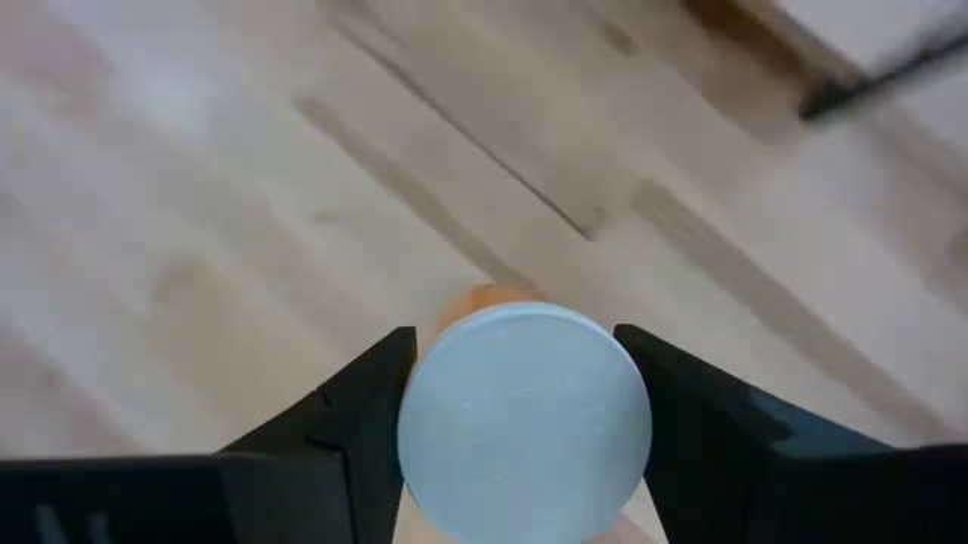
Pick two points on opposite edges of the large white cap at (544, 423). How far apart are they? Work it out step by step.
True span ≈ 4.1 cm
Opposite edges: (400, 423), (651, 423)
Apparent span = 651 - 400 = 251 px
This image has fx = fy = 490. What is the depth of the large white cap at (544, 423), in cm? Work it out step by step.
Depth = focal length * true span / apparent span = 490 * 4.1 / 251 = 8.0 cm
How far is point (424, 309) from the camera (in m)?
0.23
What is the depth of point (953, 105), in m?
0.22
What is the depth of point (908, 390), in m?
0.22
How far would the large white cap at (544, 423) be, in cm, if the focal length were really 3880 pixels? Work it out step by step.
Depth = focal length * true span / apparent span = 3880 * 4.1 / 251 = 63.4 cm
